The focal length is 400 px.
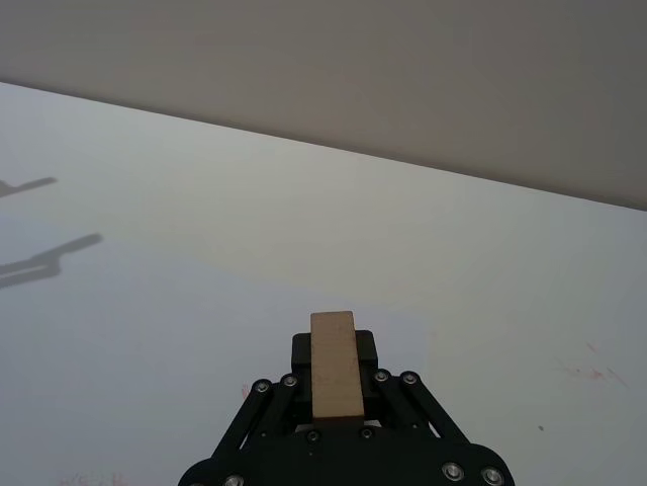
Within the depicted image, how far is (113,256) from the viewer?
23.4 cm

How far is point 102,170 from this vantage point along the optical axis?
11.66 inches

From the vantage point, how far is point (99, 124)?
1.144 ft

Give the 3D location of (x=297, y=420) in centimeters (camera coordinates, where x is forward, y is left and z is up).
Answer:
(13.8, 1.0, -6.2)

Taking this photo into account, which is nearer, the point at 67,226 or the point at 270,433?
the point at 270,433

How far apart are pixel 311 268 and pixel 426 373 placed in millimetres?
89

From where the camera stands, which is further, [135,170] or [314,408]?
[135,170]

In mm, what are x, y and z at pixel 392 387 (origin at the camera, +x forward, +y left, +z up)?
(138, -23, -50)

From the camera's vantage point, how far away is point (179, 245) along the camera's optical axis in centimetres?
24.5

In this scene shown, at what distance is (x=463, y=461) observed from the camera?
9.9 centimetres

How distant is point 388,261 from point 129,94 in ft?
1.04

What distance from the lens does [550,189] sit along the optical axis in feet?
1.14

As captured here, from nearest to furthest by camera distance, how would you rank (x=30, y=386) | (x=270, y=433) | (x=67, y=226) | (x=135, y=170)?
(x=270, y=433)
(x=30, y=386)
(x=67, y=226)
(x=135, y=170)

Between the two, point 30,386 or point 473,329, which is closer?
point 30,386

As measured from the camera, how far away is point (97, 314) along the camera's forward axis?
204 millimetres

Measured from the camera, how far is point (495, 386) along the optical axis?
0.20m

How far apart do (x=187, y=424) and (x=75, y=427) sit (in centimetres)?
4.5

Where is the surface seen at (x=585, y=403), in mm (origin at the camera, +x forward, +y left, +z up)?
(192, -127, -78)

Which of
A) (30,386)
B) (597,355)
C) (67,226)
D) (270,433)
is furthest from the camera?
(67,226)

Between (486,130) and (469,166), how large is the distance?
3.4cm

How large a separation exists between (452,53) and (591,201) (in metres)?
0.17

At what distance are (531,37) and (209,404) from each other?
1.042 feet

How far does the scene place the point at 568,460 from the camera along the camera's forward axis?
172 millimetres
